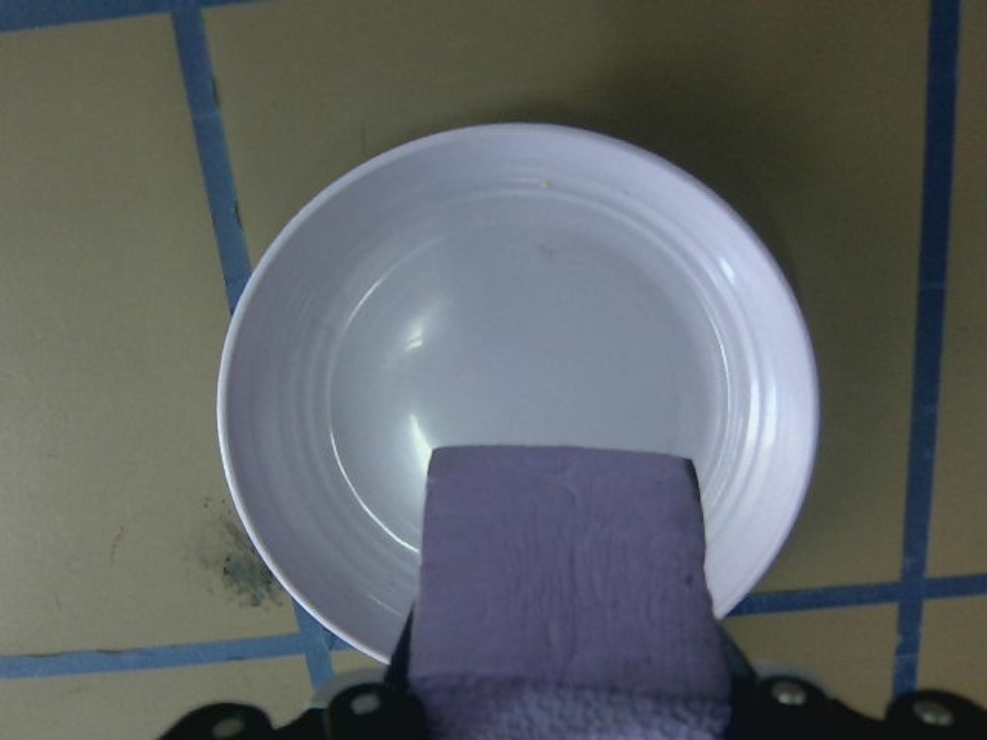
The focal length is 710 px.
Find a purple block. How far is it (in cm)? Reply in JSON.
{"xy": [563, 578], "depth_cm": 12.6}
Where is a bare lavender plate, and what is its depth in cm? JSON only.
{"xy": [509, 330], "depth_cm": 24.9}
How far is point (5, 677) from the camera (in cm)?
29.3
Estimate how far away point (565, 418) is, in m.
0.259
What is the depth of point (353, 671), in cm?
29.2
